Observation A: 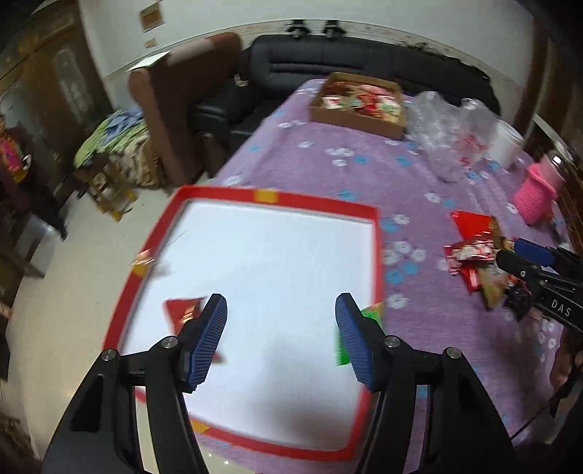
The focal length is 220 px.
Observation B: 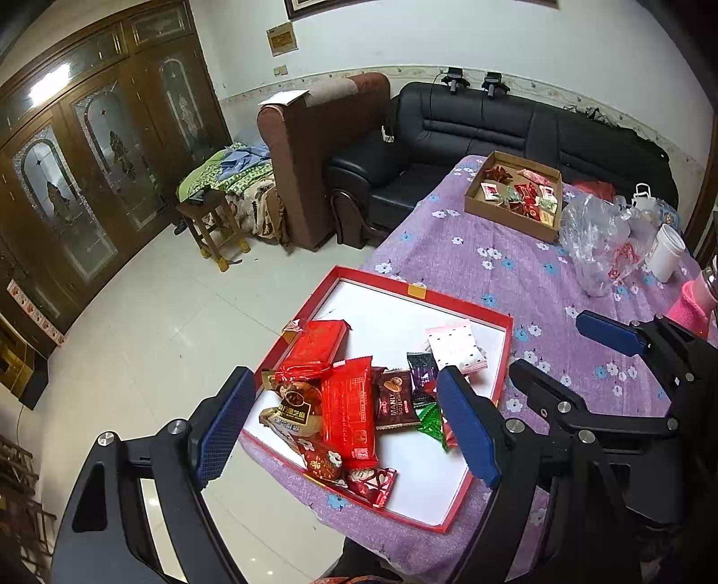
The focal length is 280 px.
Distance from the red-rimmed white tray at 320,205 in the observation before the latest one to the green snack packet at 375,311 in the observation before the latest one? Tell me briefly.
Somewhere around 136 millimetres.

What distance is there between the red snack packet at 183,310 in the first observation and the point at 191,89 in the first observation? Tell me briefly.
About 1376 millimetres apart.

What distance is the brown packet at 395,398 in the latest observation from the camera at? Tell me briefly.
270 millimetres, roughly.

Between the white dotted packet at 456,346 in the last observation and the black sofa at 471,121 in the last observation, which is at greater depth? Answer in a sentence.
My answer is the black sofa.

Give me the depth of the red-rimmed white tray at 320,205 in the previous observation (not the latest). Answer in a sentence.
The camera is 260 millimetres from the red-rimmed white tray at 320,205 in the previous observation (not the latest).

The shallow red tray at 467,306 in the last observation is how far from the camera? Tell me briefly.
Around 327 millimetres.

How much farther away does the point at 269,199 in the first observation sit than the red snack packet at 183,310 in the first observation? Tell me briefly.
Close to 92 millimetres.

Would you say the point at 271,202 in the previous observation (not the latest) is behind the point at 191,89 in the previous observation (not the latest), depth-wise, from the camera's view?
No.

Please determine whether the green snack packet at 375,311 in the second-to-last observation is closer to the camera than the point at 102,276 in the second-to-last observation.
Yes.

